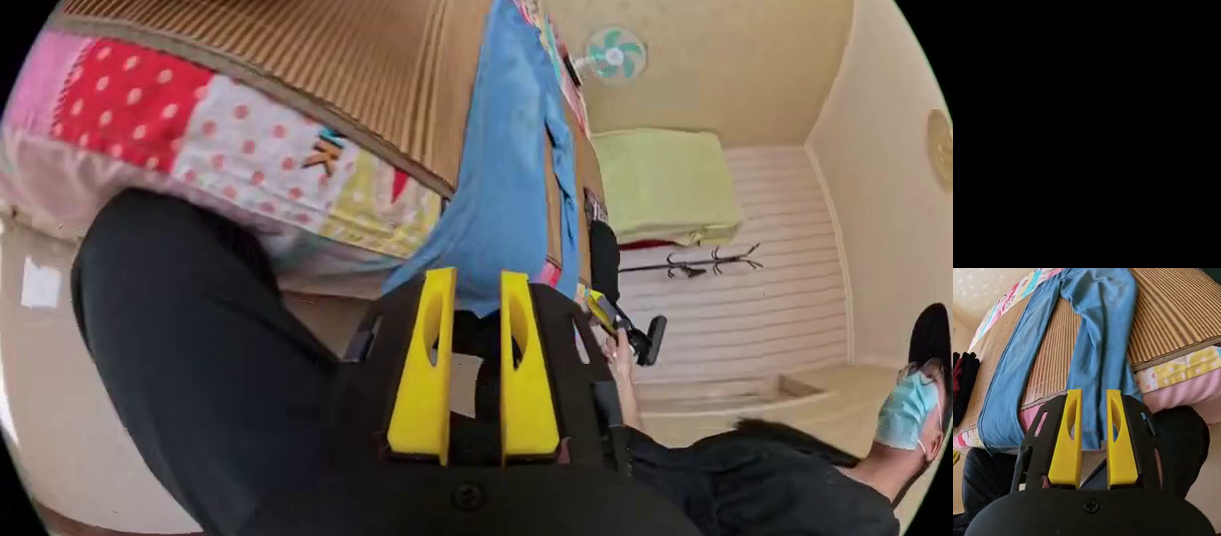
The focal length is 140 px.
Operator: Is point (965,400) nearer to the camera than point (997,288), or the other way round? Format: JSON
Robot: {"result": "point (965,400)"}
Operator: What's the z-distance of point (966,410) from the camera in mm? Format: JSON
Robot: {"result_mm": 621}
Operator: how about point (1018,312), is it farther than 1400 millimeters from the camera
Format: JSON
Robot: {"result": false}
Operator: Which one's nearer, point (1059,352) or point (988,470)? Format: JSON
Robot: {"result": "point (1059,352)"}
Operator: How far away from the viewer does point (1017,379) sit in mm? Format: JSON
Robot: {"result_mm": 386}
